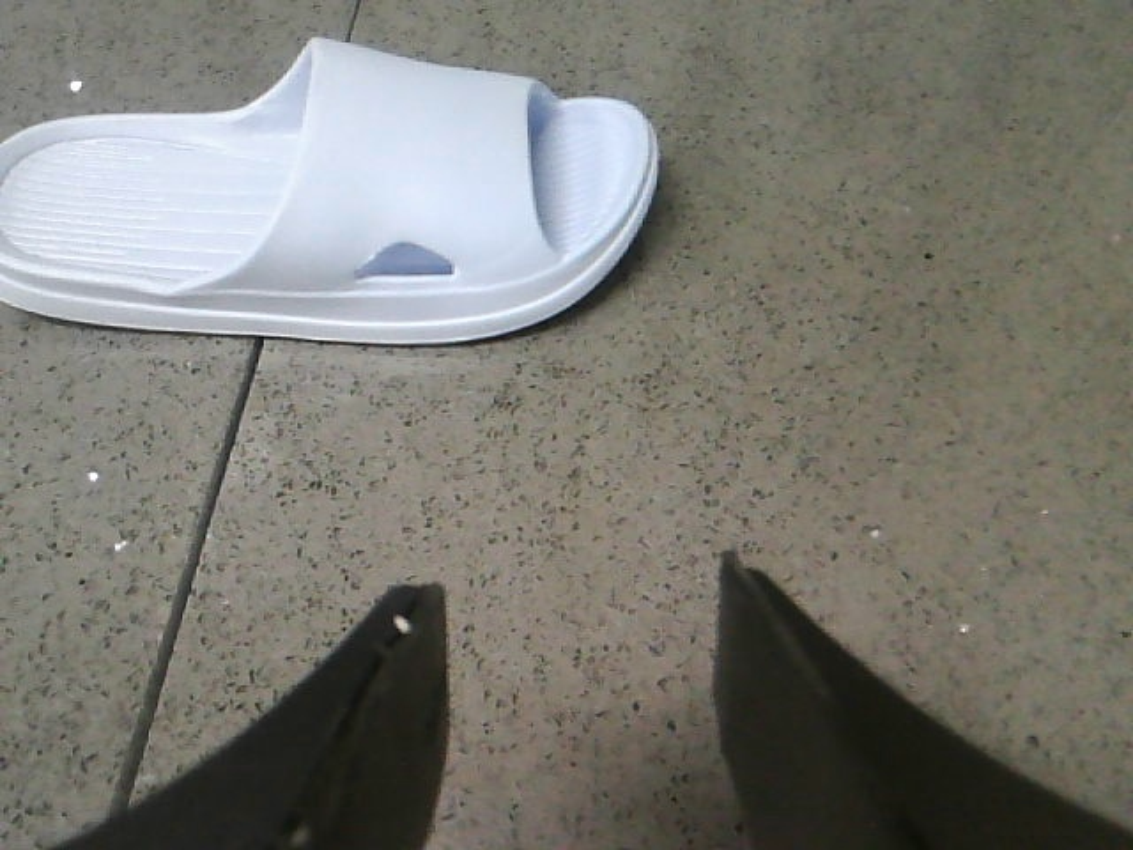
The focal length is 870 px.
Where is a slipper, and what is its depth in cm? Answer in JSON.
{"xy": [392, 199], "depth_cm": 27.4}
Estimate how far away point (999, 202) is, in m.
0.338
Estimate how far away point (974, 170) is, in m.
0.348
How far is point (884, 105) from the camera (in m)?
0.370
